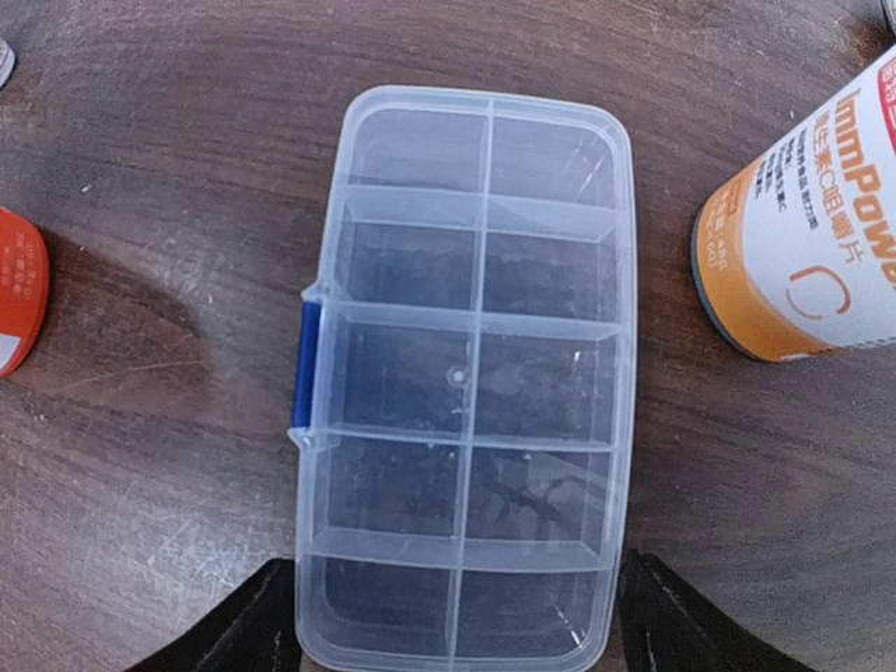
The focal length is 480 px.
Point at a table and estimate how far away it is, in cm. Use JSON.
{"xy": [154, 182], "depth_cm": 11.4}
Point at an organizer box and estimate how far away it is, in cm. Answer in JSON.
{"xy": [462, 378], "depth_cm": 10.2}
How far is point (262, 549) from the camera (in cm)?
10.1
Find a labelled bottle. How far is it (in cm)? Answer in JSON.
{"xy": [812, 224], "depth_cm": 6.7}
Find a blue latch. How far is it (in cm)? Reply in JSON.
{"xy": [305, 367], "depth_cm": 8.7}
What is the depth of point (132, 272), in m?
0.11
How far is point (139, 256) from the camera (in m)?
0.11
